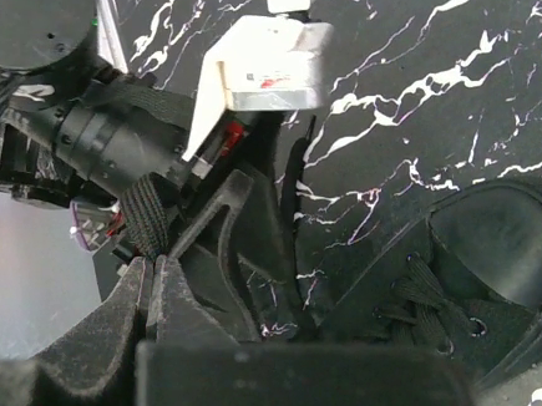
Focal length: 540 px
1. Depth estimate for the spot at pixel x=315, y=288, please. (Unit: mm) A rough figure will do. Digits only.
379
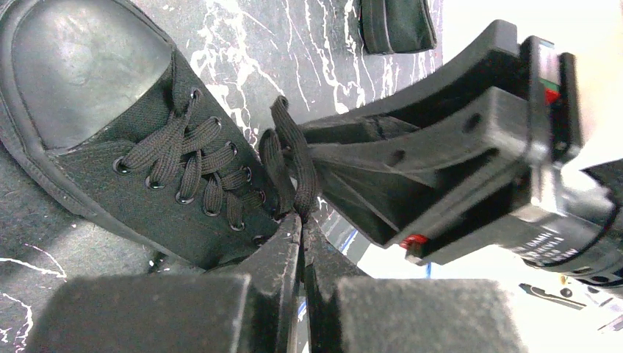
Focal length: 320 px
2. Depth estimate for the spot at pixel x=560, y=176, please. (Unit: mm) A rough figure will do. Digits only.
94
